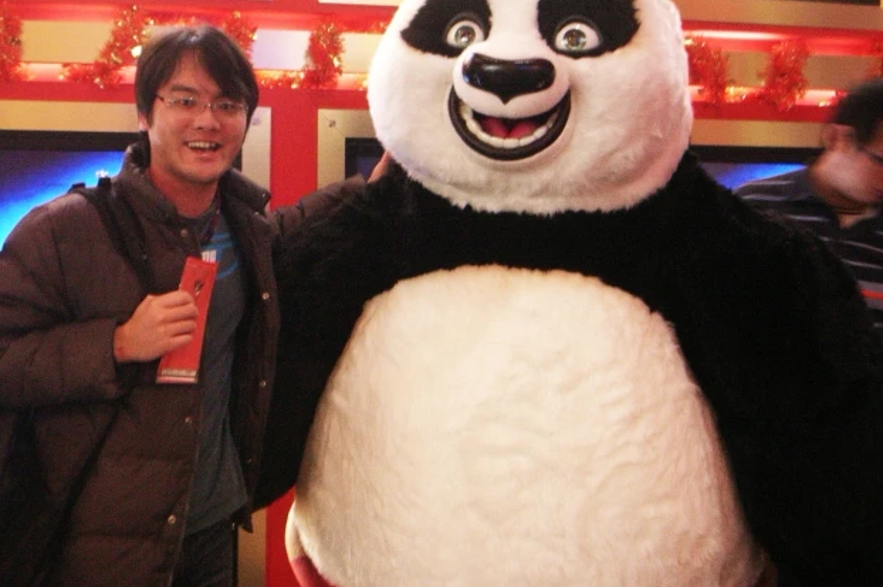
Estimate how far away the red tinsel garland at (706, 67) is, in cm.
242.6
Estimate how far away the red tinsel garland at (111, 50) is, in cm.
216.6
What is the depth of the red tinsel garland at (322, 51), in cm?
225.0
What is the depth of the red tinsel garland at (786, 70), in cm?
248.4
